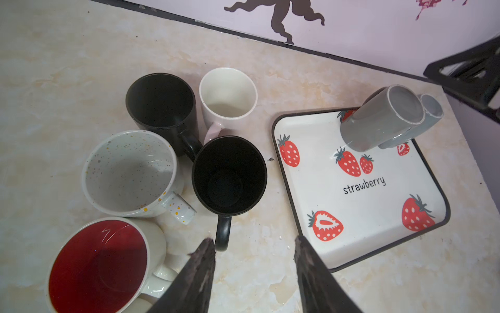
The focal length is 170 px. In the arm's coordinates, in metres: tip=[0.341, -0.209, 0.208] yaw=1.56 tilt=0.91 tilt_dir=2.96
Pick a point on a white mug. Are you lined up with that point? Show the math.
White mug: pixel (228, 89)
Where the gripper would land if it went straight down: (229, 241)
Offset right in the image: about -0.011 m
Offset up in the image: about 0.200 m
Image right, in the arm's axes = (cos(yaw), sin(yaw)) = (cos(1.56), sin(1.56)) = (0.011, 1.000)
Image up, in the arm's axes = (-sin(yaw), cos(yaw)) = (-1.000, 0.011)
Move = offset right * image right + offset up * image up = -0.011 * (0.011, 1.000) + 0.200 * (-1.000, 0.011) = (-0.200, -0.009) m
New position = tip + move = (0.341, -0.209) + (-0.200, -0.009) = (0.141, -0.218) m
Distance to move = sqrt((-0.200)^2 + (-0.009)^2) = 0.200 m
Lined up (within 0.02 m)? 0.200 >= 0.02, so no
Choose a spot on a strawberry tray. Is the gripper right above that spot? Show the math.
Strawberry tray: pixel (367, 200)
Where the gripper would land if it went straight down: (229, 241)
Offset right in the image: about 0.275 m
Offset up in the image: about 0.061 m
Image right, in the arm's axes = (cos(yaw), sin(yaw)) = (cos(1.56), sin(1.56)) = (0.011, 1.000)
Image up, in the arm's axes = (-sin(yaw), cos(yaw)) = (-1.000, 0.011)
Move = offset right * image right + offset up * image up = 0.275 * (0.011, 1.000) + 0.061 * (-1.000, 0.011) = (-0.058, 0.276) m
New position = tip + move = (0.341, -0.209) + (-0.058, 0.276) = (0.283, 0.067) m
Distance to move = sqrt((-0.058)^2 + 0.276^2) = 0.282 m
Lined up (within 0.02 m)? 0.282 >= 0.02, so no
